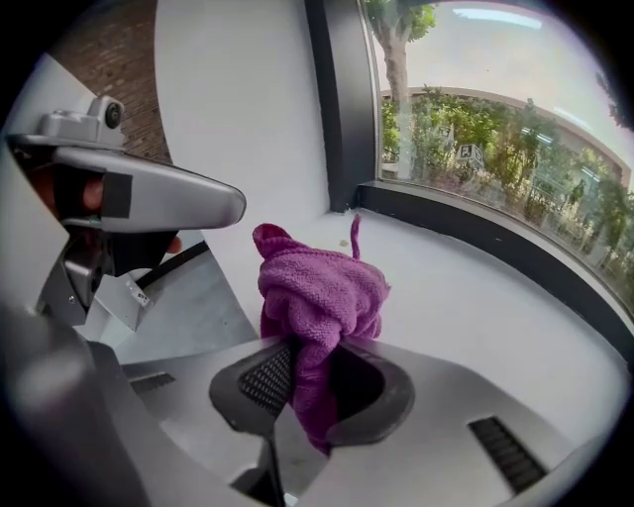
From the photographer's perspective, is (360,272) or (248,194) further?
(248,194)

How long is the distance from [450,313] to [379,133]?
0.369 m

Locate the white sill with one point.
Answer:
(496,317)

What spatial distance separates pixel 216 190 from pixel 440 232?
30.2 cm

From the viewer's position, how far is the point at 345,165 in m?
0.250

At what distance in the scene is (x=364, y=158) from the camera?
10.76 inches

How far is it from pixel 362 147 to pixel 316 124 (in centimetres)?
10.0

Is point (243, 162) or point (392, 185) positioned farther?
point (392, 185)

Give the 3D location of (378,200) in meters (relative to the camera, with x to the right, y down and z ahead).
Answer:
(0.126, -0.114, 0.278)

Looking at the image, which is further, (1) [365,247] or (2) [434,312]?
(1) [365,247]

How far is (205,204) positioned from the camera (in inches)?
2.44

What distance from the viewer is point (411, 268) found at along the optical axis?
0.172m

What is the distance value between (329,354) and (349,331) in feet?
0.062

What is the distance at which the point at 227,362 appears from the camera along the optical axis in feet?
0.183

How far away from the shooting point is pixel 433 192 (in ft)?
0.777

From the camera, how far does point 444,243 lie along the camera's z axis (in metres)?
0.198

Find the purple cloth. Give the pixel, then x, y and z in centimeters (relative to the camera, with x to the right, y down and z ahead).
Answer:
[322, 298], at (0.3, 2.3, 8.1)

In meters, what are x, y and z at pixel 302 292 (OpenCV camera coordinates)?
(-0.008, 0.020, 0.082)

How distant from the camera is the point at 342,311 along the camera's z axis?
82 millimetres
